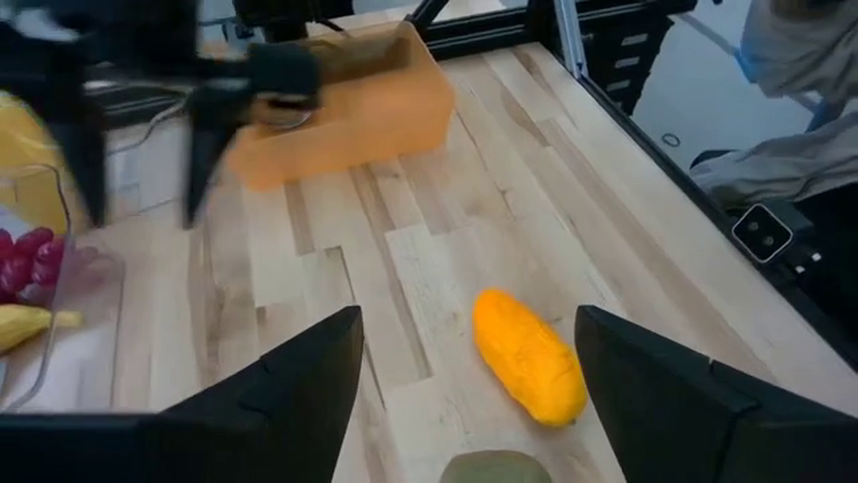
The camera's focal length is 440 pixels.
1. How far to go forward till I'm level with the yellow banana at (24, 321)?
8.3 inches
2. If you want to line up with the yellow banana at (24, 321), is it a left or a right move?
Left
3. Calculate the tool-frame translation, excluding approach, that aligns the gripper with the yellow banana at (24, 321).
Left by 13.6 inches, down by 4.8 inches
